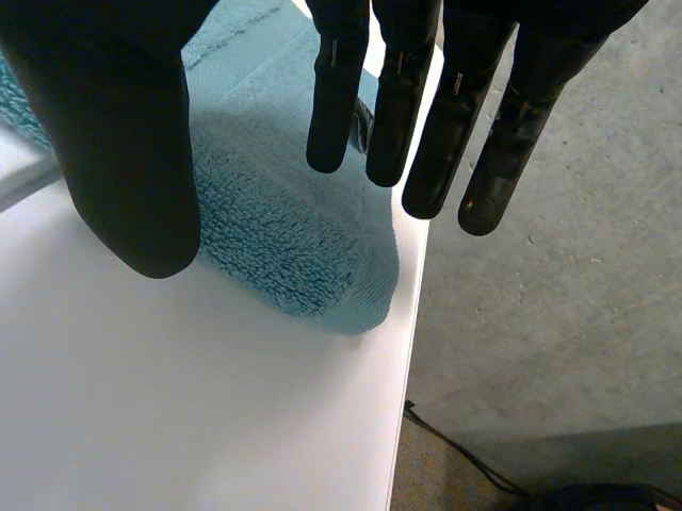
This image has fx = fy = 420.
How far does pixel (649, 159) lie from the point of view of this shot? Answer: 593 mm
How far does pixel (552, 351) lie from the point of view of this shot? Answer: 868 mm
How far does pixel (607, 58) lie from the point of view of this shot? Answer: 533 mm
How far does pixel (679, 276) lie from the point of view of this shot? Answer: 679 mm
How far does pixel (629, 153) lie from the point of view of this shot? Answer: 597 mm
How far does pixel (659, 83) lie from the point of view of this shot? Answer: 536 mm
